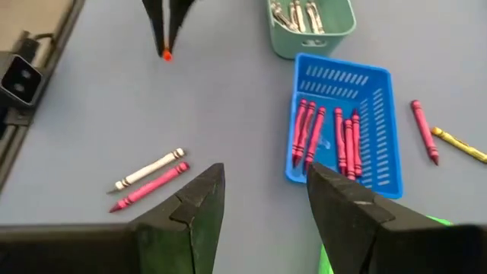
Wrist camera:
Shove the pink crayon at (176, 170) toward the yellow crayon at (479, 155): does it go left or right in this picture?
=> Right.
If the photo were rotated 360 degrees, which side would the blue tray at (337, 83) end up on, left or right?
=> Right.
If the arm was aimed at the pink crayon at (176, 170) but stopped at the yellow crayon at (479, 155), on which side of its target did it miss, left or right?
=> Right.
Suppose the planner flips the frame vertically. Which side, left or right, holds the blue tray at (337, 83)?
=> Right.
